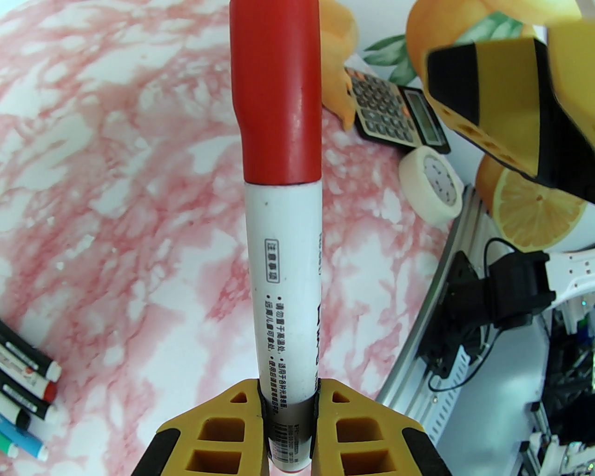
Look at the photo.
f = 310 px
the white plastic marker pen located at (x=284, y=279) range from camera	62 millimetres
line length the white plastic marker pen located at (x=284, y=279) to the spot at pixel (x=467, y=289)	375 millimetres
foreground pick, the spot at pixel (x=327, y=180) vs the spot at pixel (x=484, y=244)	The spot at pixel (x=327, y=180)
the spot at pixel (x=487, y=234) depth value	532 millimetres
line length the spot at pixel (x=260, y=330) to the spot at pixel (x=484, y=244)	581 millimetres
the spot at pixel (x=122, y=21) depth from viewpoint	270 millimetres
